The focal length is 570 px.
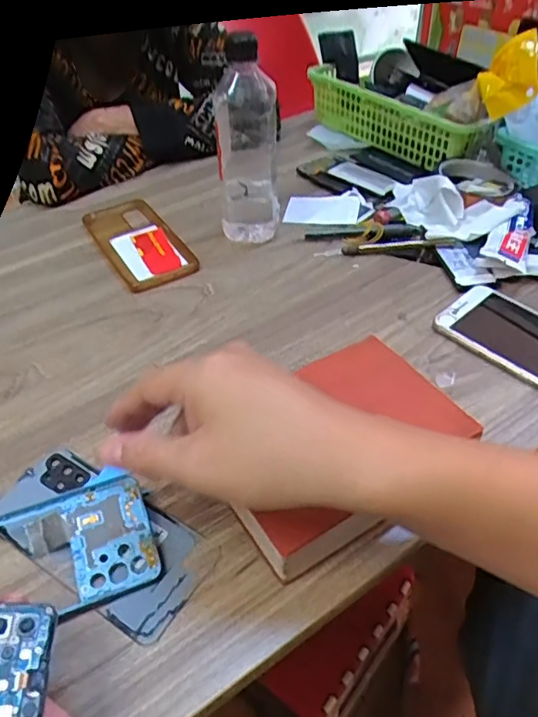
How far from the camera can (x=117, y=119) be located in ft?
2.43

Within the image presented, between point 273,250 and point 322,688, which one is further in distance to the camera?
point 322,688

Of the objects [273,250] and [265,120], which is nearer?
[265,120]

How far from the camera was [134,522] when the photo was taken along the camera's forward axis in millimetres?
369

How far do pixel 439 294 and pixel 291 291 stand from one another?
13.9 cm

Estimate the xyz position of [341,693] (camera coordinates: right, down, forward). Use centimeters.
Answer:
(9.8, 45.5, 77.8)

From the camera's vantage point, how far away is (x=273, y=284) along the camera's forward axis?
1.882ft

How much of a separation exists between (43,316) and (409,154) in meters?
0.47

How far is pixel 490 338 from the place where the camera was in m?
0.60

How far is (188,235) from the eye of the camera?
0.63 meters

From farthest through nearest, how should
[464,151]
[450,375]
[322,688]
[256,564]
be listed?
[322,688] → [464,151] → [450,375] → [256,564]

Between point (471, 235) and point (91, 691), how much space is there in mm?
508

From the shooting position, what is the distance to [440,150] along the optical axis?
2.205 ft

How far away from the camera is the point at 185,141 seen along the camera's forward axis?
0.75 m

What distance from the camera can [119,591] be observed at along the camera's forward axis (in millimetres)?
344

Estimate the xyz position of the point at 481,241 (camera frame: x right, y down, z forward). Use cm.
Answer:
(21.6, -11.9, 58.3)

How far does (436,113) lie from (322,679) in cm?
73.8

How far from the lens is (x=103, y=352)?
0.50m

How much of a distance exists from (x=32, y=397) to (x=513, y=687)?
0.47 meters

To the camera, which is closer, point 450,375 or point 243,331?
point 450,375

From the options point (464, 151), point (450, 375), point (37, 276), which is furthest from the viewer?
point (464, 151)

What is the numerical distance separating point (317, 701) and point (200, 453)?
648 mm

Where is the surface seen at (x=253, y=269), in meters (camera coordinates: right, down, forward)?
(-0.016, -0.092, 0.593)
